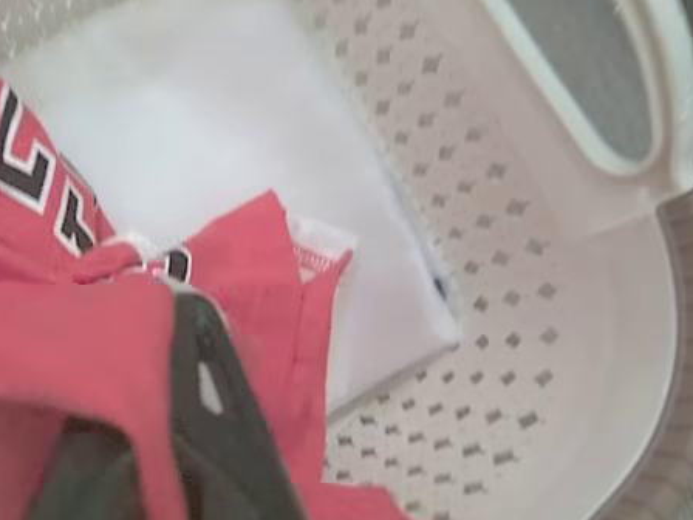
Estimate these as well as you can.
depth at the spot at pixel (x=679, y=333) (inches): 8
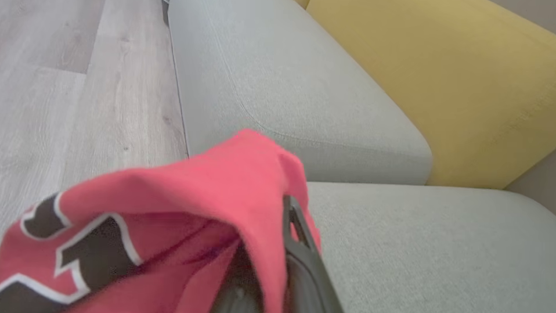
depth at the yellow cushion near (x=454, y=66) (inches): 30
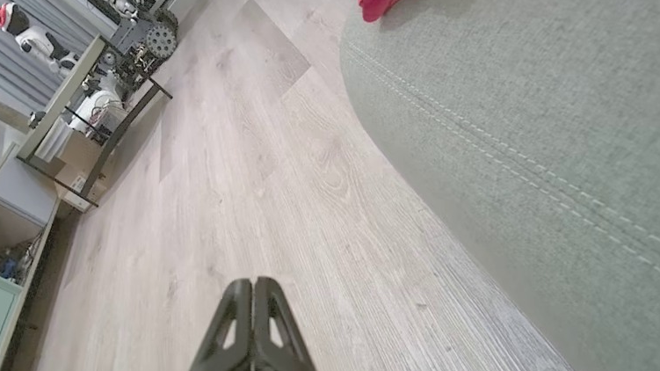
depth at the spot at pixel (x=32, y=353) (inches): 66
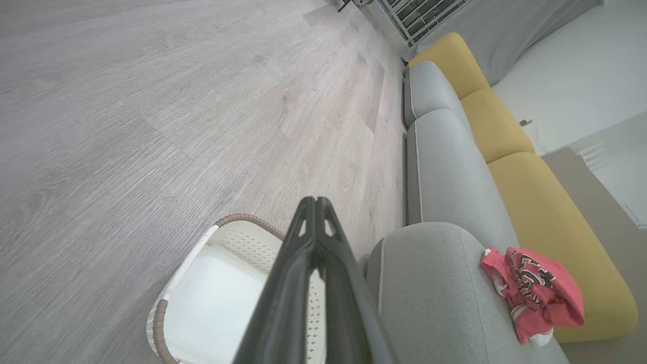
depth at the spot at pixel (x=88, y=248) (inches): 14
